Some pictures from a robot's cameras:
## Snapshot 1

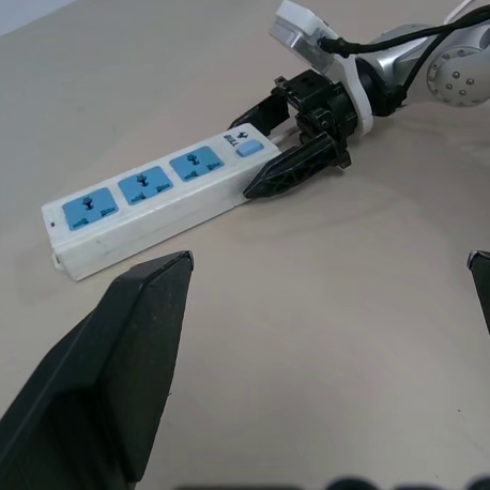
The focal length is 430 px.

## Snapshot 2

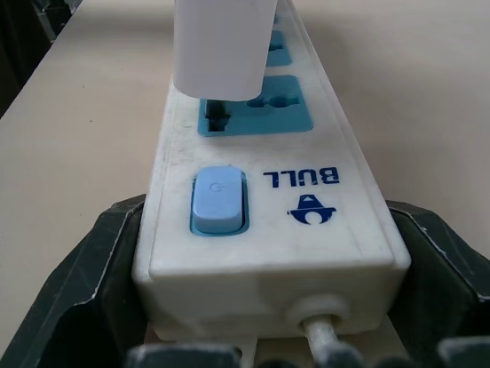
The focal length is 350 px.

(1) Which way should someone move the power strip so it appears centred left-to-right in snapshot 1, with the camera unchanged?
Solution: right
